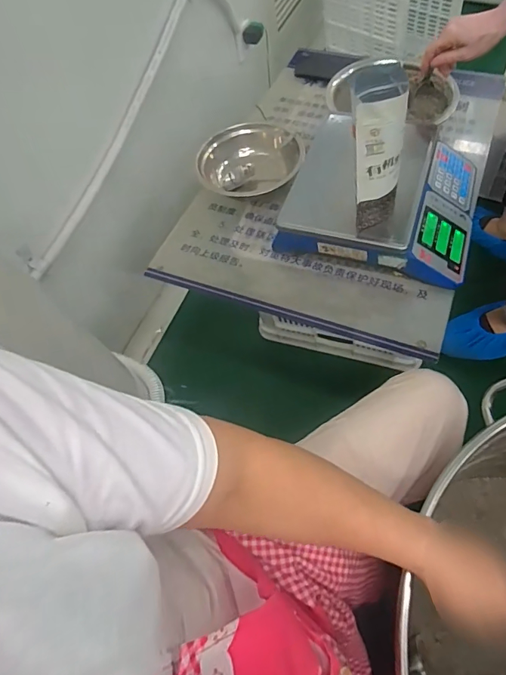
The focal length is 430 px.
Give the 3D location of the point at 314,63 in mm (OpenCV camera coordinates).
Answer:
(161, -719, 1035)

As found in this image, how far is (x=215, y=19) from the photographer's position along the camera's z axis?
1018 mm

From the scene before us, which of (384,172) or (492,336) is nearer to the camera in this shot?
(384,172)

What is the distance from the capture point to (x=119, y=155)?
904mm

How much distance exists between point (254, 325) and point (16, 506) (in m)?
0.96

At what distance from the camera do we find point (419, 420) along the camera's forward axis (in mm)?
532

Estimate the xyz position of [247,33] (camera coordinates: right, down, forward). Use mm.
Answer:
(-14, -879, 1163)

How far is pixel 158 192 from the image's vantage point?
105.3 centimetres

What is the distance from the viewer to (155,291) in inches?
46.96

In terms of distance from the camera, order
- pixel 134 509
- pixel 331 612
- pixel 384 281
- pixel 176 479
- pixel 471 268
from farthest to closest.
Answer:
pixel 471 268, pixel 384 281, pixel 331 612, pixel 176 479, pixel 134 509

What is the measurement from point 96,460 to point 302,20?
5.644ft

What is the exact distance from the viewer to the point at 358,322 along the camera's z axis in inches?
28.00

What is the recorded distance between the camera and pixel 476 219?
1.10 meters

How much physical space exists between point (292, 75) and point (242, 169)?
400mm

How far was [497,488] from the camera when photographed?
0.83m

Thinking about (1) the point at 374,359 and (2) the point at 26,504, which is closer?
(2) the point at 26,504

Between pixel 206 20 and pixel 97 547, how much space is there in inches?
45.29

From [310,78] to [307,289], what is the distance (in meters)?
0.65

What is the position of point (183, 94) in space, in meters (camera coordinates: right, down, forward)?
(-0.159, -0.575, 0.984)

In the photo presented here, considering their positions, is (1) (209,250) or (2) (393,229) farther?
(1) (209,250)

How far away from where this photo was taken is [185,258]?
2.730ft

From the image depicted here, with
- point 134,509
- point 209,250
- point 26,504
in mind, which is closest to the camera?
point 26,504

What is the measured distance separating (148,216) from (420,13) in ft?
4.69
